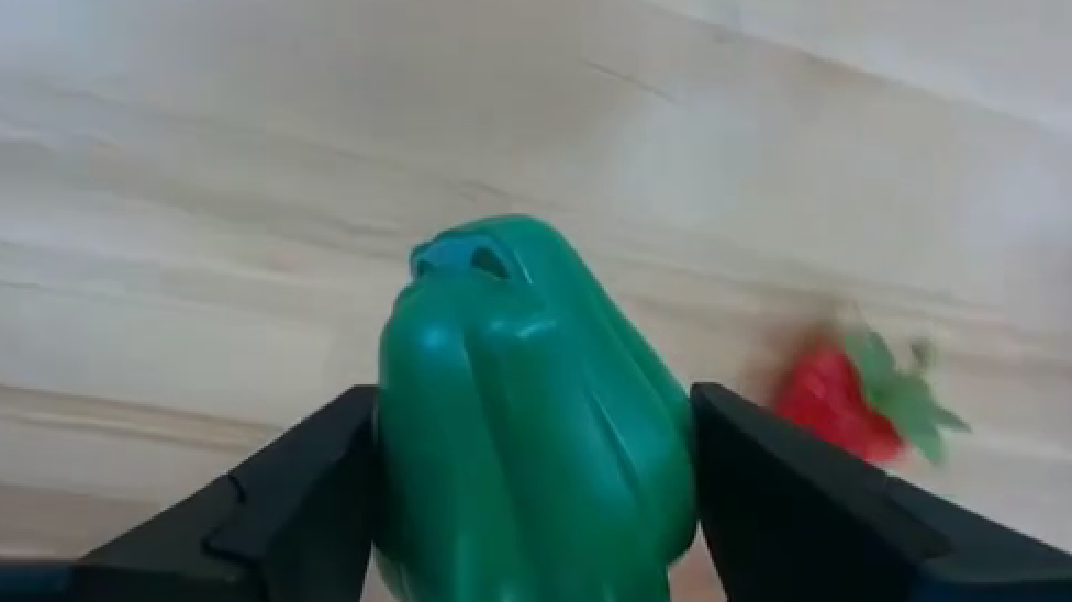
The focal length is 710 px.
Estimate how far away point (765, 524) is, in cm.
8.1
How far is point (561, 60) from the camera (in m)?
0.146
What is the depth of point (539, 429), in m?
0.082
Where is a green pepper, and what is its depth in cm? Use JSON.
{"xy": [537, 513], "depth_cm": 8.2}
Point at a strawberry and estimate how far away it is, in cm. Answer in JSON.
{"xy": [860, 400], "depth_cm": 17.9}
